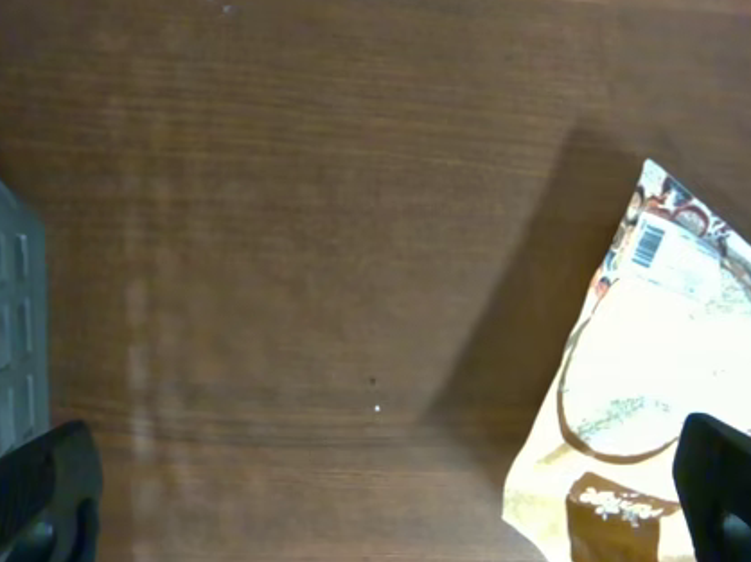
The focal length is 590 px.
**Question:** How far does the TCP still need to travel forward to reach the level of the snack bag at [678, 367]? I need it in m.
**Answer:** 0.188 metres

**Question:** lateral delta fingertips to the barcode at [645, 243]
I need it in m.
**Answer:** 0.140 metres right

**Question:** Teleop check — nudging the hand 0.09 metres forward, would it still be short of the barcode at [645, 243]? Yes or no?
**Answer:** yes

**Question:** how far is the snack bag at [678, 367] off the gripper centerline, left or right? I need it in m.
**Answer:** 0.159 metres right

